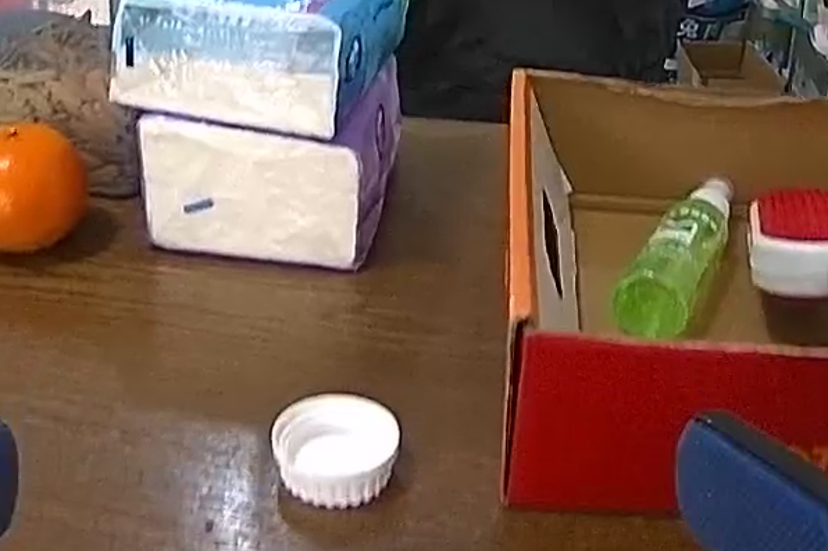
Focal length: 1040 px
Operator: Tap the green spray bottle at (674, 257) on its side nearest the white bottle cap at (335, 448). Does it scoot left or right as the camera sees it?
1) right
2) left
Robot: 1
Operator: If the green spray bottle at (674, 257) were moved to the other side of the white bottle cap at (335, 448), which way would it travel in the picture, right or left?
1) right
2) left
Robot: 2
